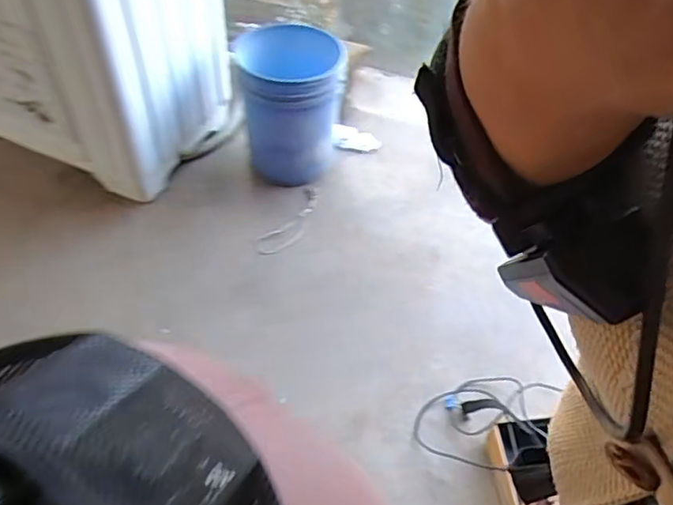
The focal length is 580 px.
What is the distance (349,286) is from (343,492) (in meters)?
0.54

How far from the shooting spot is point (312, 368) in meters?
1.36

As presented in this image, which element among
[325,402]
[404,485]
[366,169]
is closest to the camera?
[404,485]

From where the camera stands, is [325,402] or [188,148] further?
[188,148]

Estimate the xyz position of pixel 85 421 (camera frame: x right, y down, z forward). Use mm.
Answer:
(-116, 79, 272)

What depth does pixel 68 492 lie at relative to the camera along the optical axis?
23.7 centimetres

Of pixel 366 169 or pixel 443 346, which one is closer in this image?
pixel 443 346

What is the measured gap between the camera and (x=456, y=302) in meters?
1.51

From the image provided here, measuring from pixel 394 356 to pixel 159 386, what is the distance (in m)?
1.12

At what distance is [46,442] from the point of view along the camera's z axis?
25.4 cm

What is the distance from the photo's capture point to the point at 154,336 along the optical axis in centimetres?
134.7

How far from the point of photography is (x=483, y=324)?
4.781 ft

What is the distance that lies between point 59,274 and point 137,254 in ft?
0.63

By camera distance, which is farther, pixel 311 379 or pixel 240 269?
pixel 240 269

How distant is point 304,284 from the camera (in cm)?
151.1

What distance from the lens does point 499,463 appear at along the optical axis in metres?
1.14

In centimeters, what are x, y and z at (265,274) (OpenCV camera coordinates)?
(-18.6, 5.8, 151.6)

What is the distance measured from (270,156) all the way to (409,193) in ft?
1.44

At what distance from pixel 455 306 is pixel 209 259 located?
2.175 feet

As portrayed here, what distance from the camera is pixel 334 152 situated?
1877mm

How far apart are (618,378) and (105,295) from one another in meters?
1.35

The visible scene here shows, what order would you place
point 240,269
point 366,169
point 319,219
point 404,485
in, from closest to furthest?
point 404,485, point 240,269, point 319,219, point 366,169

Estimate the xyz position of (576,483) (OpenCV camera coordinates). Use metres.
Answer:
(0.103, 0.099, 0.244)
